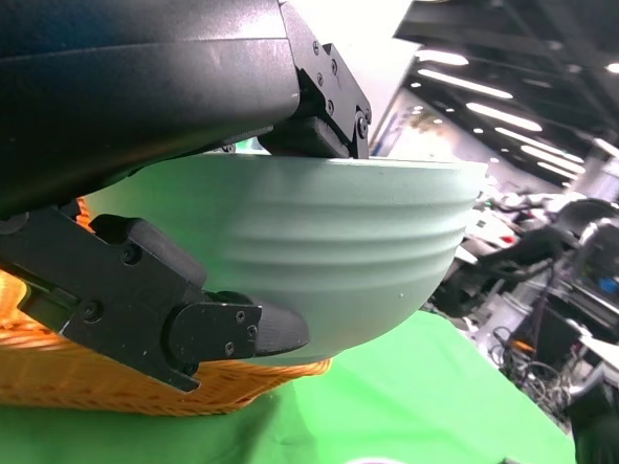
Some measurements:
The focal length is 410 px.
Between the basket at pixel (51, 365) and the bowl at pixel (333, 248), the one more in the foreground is the bowl.
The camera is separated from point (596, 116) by 5266 mm.
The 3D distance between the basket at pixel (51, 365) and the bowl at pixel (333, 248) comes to 224 mm.
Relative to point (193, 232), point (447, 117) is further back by 5670 mm.
